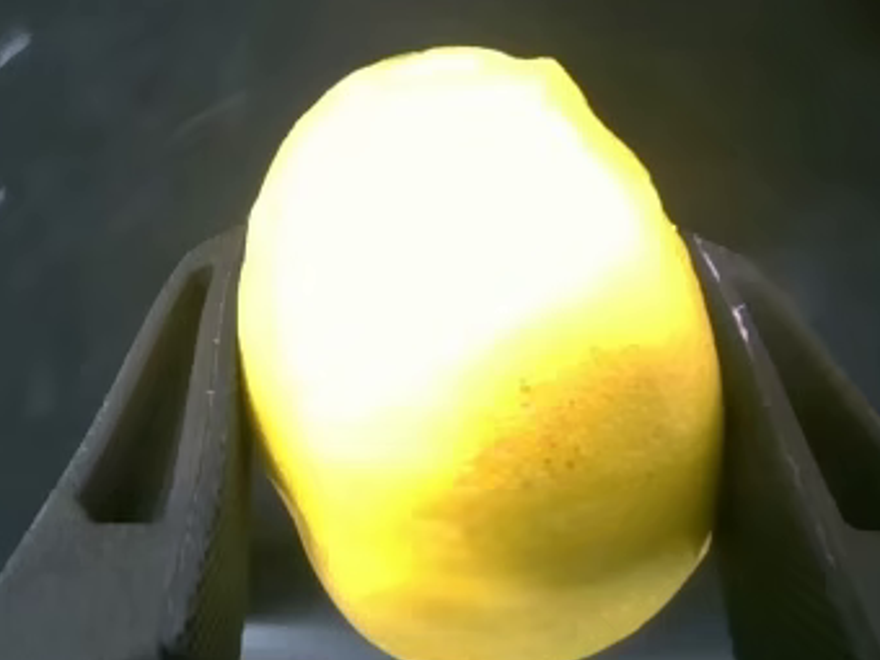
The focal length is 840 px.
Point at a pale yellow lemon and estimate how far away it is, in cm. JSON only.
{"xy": [477, 348], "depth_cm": 9.5}
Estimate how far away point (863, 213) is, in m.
0.195
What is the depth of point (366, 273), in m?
0.100
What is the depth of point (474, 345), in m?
0.095
